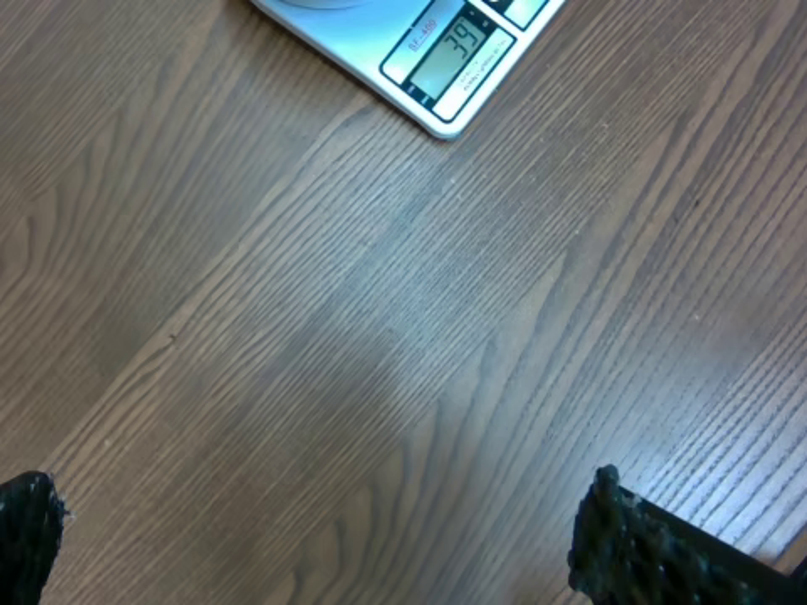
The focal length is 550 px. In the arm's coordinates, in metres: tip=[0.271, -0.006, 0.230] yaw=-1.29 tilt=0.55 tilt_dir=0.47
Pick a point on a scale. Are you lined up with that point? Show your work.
Scale: at (432, 51)
Where the gripper would land: (367, 393)
Error right in the picture ≈ 0.041 m
Error up in the picture ≈ 0.207 m
Picture right, in the arm's axes = (cos(yaw), sin(yaw)) = (cos(-1.29), sin(-1.29)) = (0.277, -0.961)
Picture up, in the arm's axes = (-sin(yaw), cos(yaw)) = (0.961, 0.277)
Move = error right · picture right + error up · picture up = 0.041 · (0.277, -0.961) + 0.207 · (0.961, 0.277) = (0.210, 0.018) m
Goal = tip + move = (0.271, -0.006) + (0.210, 0.018) = (0.481, 0.012) m
Distance to move = √(0.210² + 0.018²) = 0.211 m
Lined up (within 0.02 m)? 0.211 ≥ 0.02, so no
